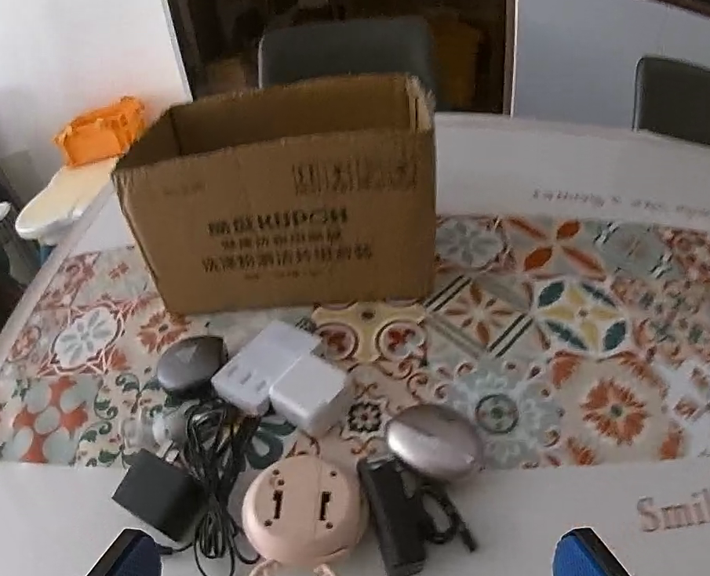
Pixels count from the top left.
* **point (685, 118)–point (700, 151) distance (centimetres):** 6.7
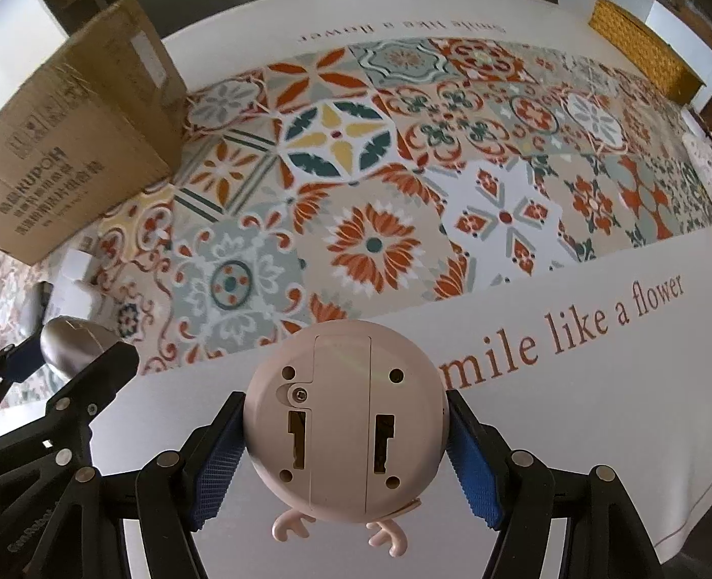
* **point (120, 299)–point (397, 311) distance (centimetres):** 20.2
